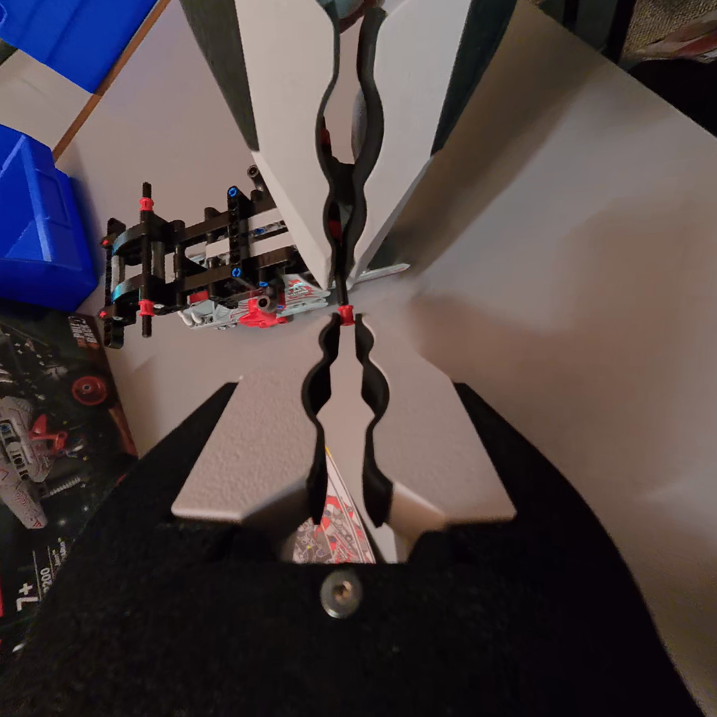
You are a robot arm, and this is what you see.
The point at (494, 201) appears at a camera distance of 21 centimeters.
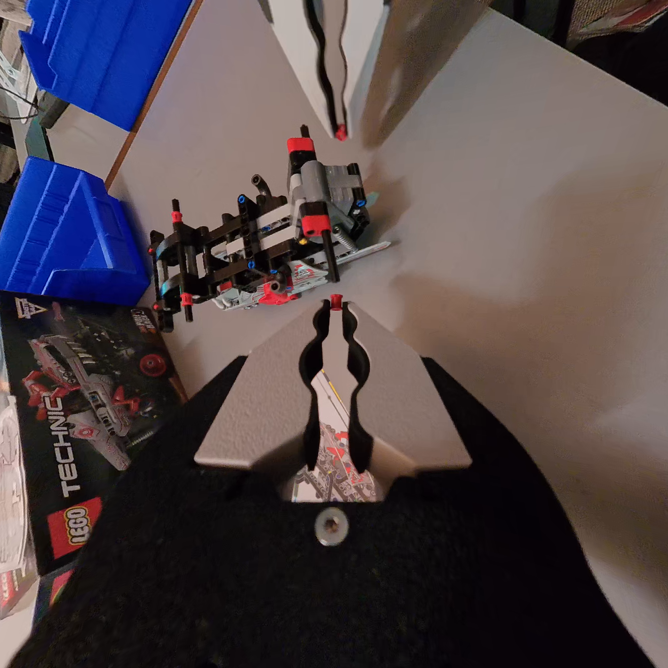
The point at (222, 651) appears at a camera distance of 4 centimeters.
